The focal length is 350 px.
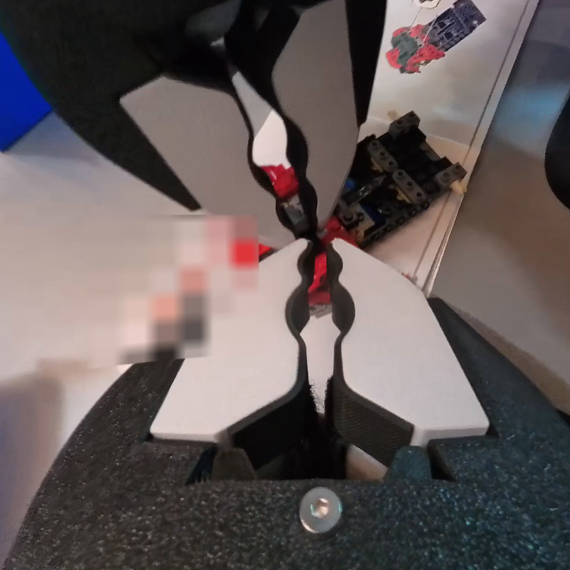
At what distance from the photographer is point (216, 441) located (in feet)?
0.22

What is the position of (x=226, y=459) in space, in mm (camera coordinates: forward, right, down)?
(62, -9, 29)

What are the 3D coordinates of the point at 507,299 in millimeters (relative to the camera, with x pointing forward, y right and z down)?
(164, 113, 7)

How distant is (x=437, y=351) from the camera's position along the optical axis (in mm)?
77

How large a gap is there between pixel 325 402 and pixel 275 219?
0.282 feet

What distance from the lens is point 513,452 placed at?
5.8 cm

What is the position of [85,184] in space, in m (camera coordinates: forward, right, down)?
(0.233, -0.123, -0.065)

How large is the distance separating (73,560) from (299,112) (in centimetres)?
11.2

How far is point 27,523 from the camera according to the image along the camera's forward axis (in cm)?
5.9

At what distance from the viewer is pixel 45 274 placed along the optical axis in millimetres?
212

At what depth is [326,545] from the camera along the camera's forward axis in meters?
0.05

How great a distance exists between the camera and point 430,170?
182 mm

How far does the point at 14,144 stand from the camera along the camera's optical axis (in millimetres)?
255

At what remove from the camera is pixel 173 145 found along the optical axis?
0.10 m
